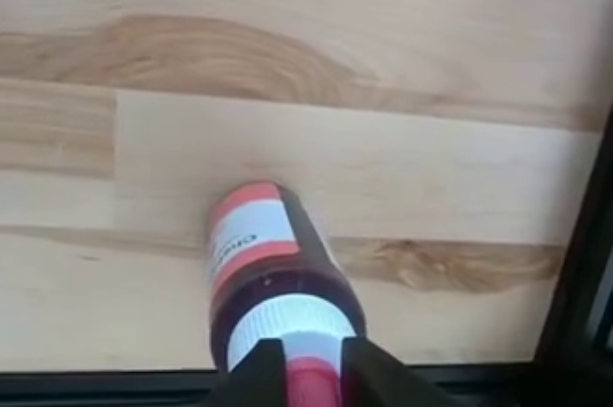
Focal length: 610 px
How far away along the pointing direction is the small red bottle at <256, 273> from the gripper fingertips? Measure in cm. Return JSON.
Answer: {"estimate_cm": 3}
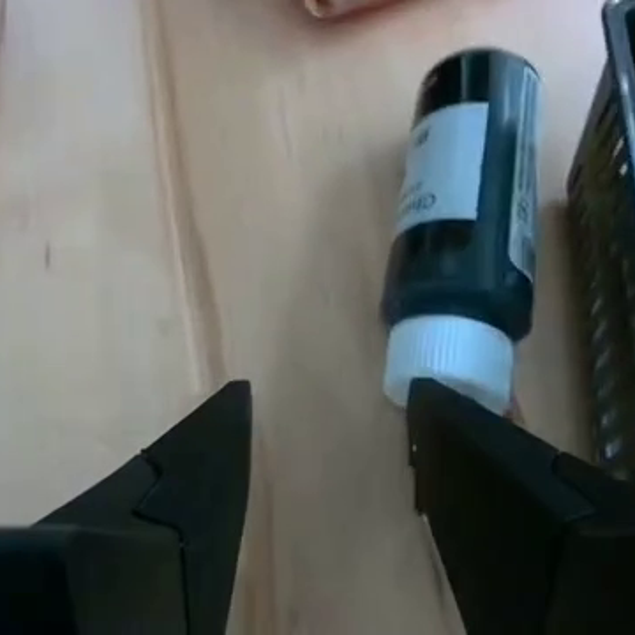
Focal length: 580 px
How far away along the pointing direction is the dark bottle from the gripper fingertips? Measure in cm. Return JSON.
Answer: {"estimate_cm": 4}
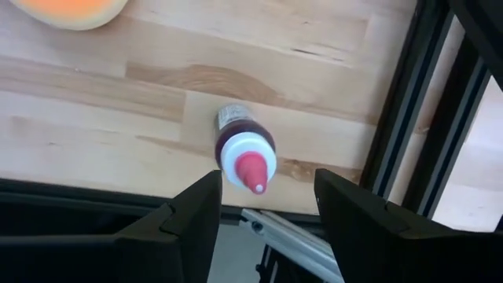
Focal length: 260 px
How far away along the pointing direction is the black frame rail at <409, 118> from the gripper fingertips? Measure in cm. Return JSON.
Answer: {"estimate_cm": 12}
